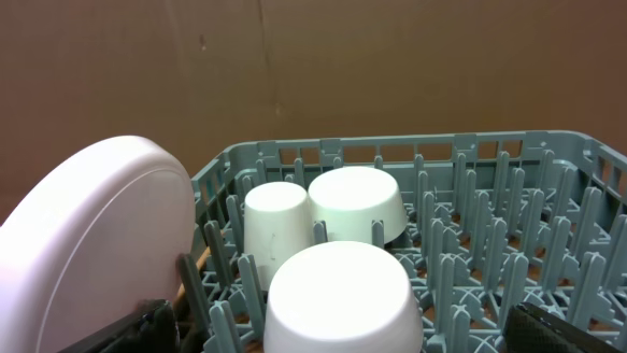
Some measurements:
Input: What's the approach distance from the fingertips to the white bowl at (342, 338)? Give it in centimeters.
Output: 7.6 cm from the fingertips.
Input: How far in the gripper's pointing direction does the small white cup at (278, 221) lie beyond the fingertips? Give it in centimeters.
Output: 19.0 cm more.
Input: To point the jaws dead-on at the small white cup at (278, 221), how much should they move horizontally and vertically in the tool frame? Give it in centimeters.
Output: Go 5.5 cm left and 7.6 cm down.
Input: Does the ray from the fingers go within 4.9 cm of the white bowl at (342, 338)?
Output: No.
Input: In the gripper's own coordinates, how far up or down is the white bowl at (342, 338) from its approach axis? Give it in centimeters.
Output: It's 8.8 cm down in the gripper's frame.
